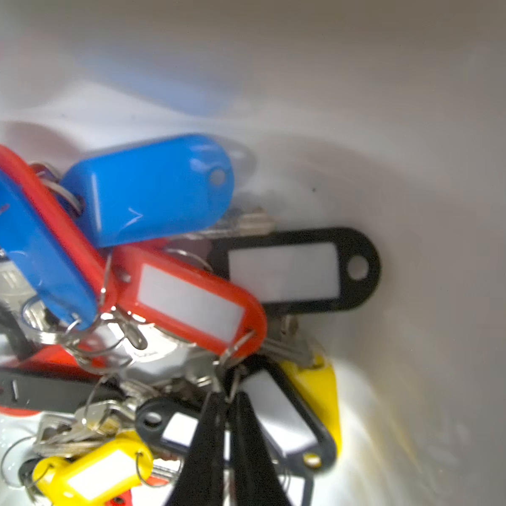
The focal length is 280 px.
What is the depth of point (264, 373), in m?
0.087
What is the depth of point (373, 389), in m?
0.100
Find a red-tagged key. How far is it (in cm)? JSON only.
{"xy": [174, 294], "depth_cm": 8.1}
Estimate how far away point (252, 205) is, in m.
0.080
